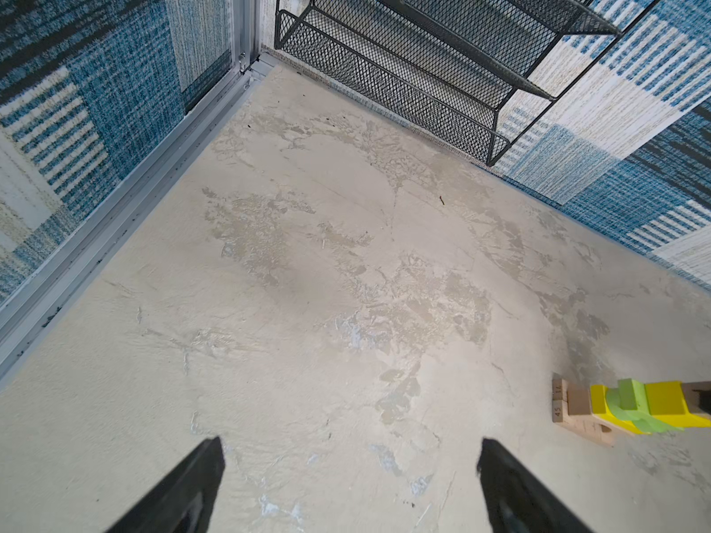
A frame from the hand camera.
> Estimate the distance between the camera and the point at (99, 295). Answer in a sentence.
From the viewpoint of this photo, the point at (99, 295) is 0.276m away.
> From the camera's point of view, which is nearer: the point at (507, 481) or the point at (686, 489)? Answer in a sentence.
Looking at the point at (507, 481) and the point at (686, 489), what sits nearer the lens is the point at (507, 481).
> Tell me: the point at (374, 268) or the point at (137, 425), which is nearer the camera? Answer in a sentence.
The point at (374, 268) and the point at (137, 425) differ in depth, and the closer of them is the point at (137, 425).
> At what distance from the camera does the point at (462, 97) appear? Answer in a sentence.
The depth of the point at (462, 97) is 0.457m.
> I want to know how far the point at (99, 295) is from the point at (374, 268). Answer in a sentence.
The estimated distance from the point at (374, 268) to the point at (99, 295) is 0.282m.
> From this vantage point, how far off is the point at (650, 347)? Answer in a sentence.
From where the picture was taken, the point at (650, 347) is about 0.481m away.
